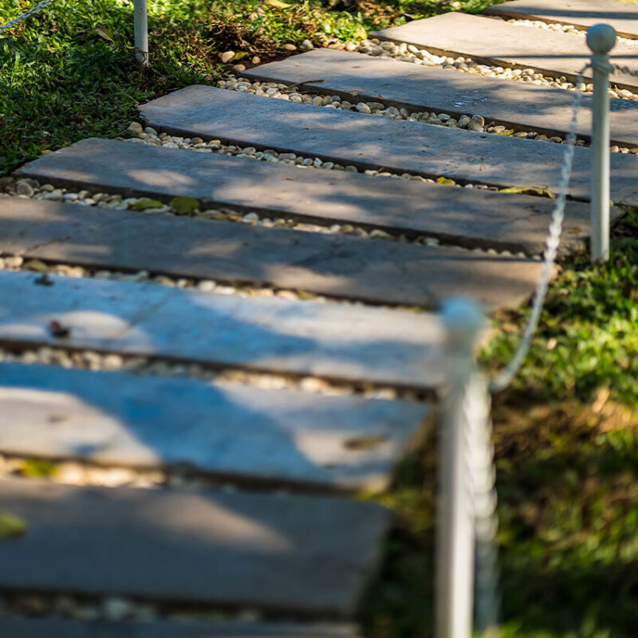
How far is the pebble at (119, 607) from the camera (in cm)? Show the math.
Opposite edges: (102, 609), (132, 609)
True size ~ 6.4 cm
Size in the image = 132 - 102 = 30 px
Focal length ~ 2090 px
Distance = focal length * true size / size in the image = 2090 * 6.4 / 30 = 445.9 cm
